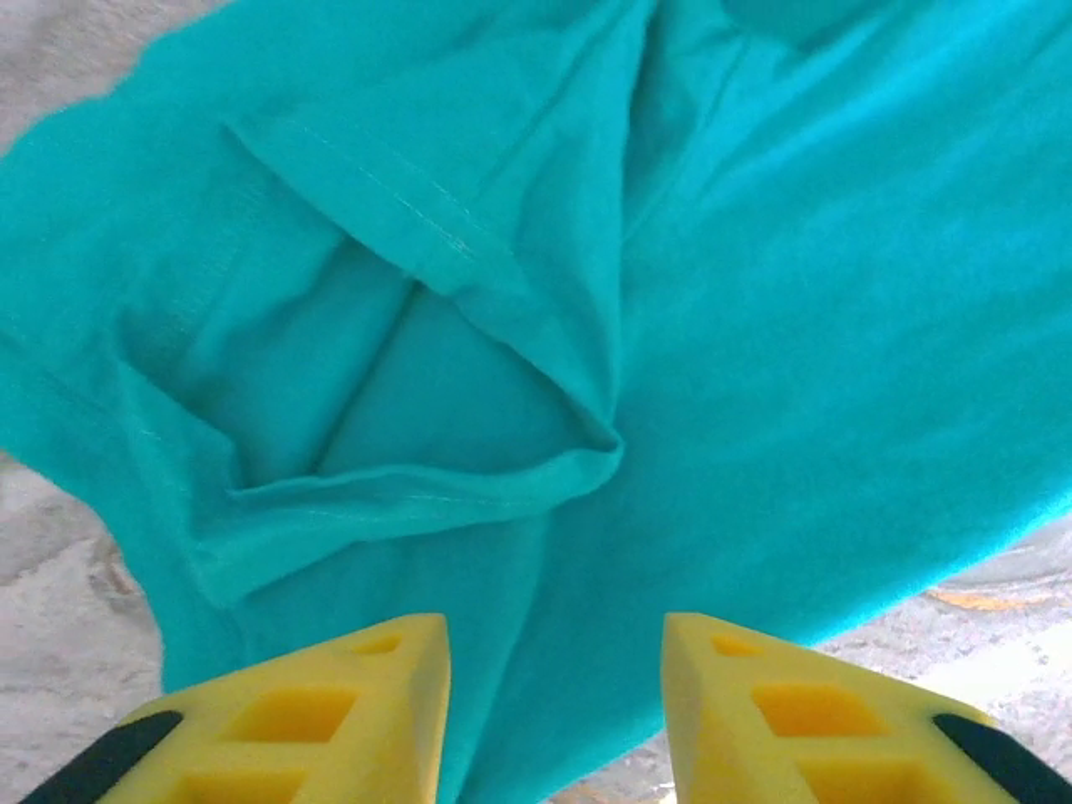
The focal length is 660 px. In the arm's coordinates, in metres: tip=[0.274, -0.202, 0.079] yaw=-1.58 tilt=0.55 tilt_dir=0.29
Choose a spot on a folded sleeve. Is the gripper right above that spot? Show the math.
Folded sleeve: pixel (419, 367)
Spot straight below the gripper: (598, 577)
Error right in the picture ≈ -0.043 m
Error up in the picture ≈ 0.049 m
Picture right, in the arm's axes = (cos(yaw), sin(yaw)) = (cos(-1.58), sin(-1.58)) = (-0.009, -1.000)
Picture up, in the arm's axes = (-sin(yaw), cos(yaw)) = (1.000, -0.009)
Move = error right * picture right + error up * picture up = -0.043 * (-0.009, -1.000) + 0.049 * (1.000, -0.009) = (0.049, 0.043) m
Goal = tip + move = (0.274, -0.202) + (0.049, 0.043) = (0.323, -0.159) m
Distance to move = sqrt(0.049^2 + 0.043^2) = 0.065 m
Lined up (within 0.02 m)? 0.065 >= 0.02, so no
